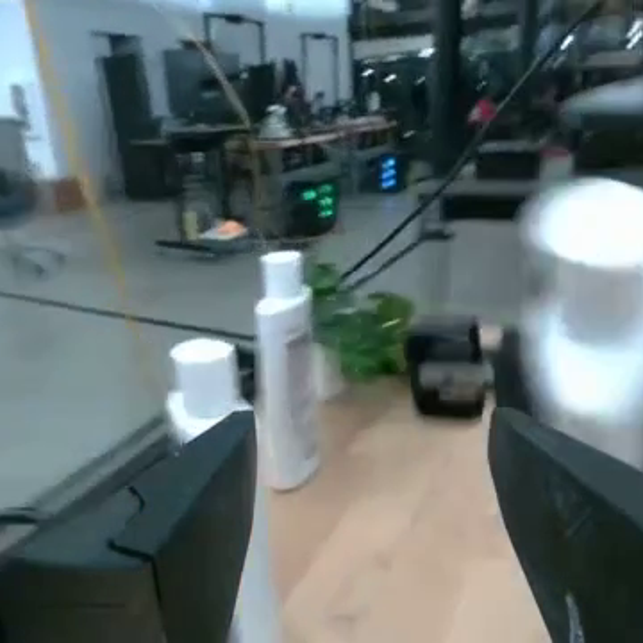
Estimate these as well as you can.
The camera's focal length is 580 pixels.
Must the end effector translate rightward to align with the white cap @ 206,368?
[A] No
[B] Yes
-> A
Say whether the arm needs to shift left or right to align with the white bottle @ 284,350.
[A] left
[B] right
-> A
Compute the distance along the gripper's forward axis from the finger tips to the white cap @ 206,368.
[A] 8 cm
[B] 14 cm
[C] 23 cm
-> B
Give me the depth of the white bottle @ 284,350.
[A] 41 cm
[B] 78 cm
-> A
